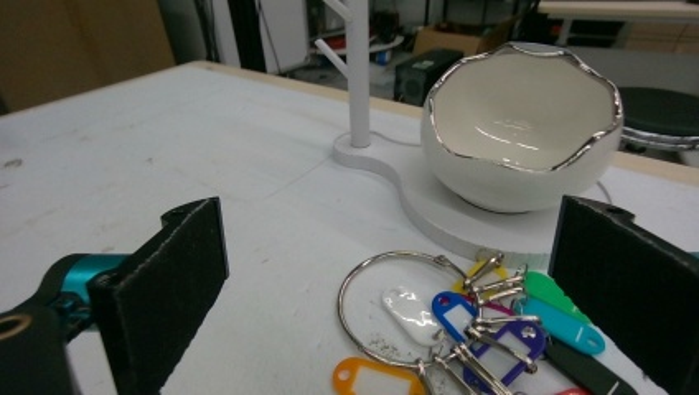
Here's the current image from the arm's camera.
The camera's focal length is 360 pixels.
Is the camera more than 50 centimetres away from the spot at pixel [539, 295]? Answer in JSON.

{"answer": false}

How far is the spot at pixel [198, 343] from me, looking through this camera, in centimeters? Answer in JSON.

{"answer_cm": 20.8}

The white bowl seen at [521, 124] — depth, in centimeters? Answer in JSON.

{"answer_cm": 30.1}

The spot at pixel [393, 362] and the white bowl seen at [521, 124]: distance, in centimeters? Answer in JSON.

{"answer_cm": 22.4}

For my depth test, please say which of the spot at pixel [190, 41] and the spot at pixel [473, 351] is the farther object. Answer in JSON.

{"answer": "spot at pixel [190, 41]"}

Camera-to-spot at pixel [393, 362] range, in centimeters? Answer in JSON.

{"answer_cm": 18.9}

distance from camera to the spot at pixel [201, 308], in centimeters? Answer in JSON.

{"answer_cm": 8.0}

How far off is the spot at pixel [447, 32] from the spot at pixel [473, 351], in centimeters? Answer in JSON.

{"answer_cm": 232.1}

